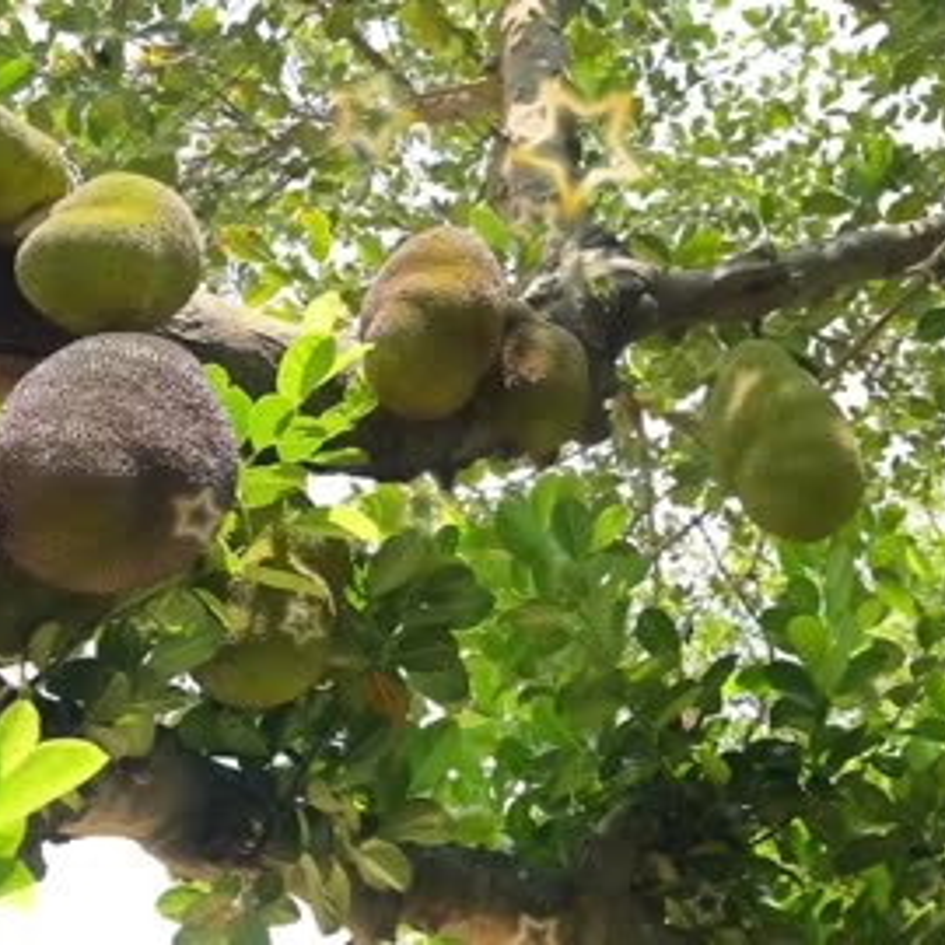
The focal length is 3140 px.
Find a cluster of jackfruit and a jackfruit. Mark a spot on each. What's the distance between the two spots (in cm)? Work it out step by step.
Cluster of jackfruit: pixel (470, 348), depth ≈ 398.2 cm
Jackfruit: pixel (110, 463), depth ≈ 321.3 cm
Difference in the image plane ≈ 36.8 cm
Depth difference = 398.2 − 321.3 = 76.9 cm
Total distance = √(difference in the image plane² + depth difference²) = √(36.8² + 76.9²) = 85.3 cm
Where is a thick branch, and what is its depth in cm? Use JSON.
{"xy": [554, 292], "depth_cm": 435.5}
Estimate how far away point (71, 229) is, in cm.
354.5
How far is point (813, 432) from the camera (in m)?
4.127
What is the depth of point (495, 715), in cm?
416.4
